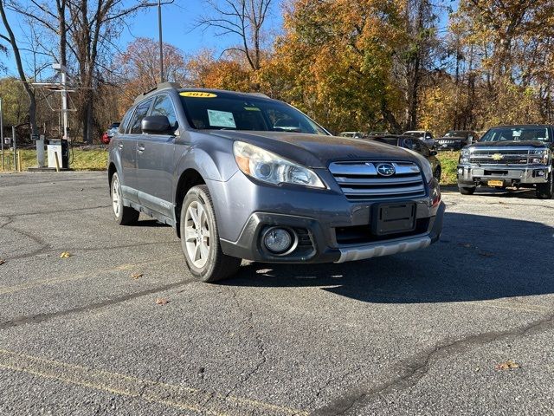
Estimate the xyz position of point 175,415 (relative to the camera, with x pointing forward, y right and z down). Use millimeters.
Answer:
(2127, -466, 951)

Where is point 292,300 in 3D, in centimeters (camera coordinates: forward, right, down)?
(363, 12, 72)

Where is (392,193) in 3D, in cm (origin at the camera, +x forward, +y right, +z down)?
(370, 92, -11)

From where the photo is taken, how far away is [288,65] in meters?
25.6

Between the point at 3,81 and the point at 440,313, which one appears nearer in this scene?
the point at 440,313

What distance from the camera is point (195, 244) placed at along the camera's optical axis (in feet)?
13.6

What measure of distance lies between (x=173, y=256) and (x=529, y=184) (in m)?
8.65

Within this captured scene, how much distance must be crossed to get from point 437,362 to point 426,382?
26 cm

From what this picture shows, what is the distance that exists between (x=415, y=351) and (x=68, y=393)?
193 centimetres

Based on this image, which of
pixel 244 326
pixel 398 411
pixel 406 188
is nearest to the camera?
pixel 398 411

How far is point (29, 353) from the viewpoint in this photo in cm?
271

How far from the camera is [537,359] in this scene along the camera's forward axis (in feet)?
8.88

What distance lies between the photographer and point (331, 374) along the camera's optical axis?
251 centimetres

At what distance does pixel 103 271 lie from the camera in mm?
4395

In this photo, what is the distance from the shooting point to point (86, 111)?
32875mm

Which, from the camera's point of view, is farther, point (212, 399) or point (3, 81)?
point (3, 81)

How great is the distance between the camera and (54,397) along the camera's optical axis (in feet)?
7.40

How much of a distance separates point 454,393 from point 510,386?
1.06 ft

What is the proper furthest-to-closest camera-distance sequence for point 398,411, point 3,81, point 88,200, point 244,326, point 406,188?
point 3,81 → point 88,200 → point 406,188 → point 244,326 → point 398,411

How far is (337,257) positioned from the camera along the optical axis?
337 centimetres

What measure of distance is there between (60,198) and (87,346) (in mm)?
7942

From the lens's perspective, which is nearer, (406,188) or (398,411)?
(398,411)

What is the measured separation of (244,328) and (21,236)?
4189mm
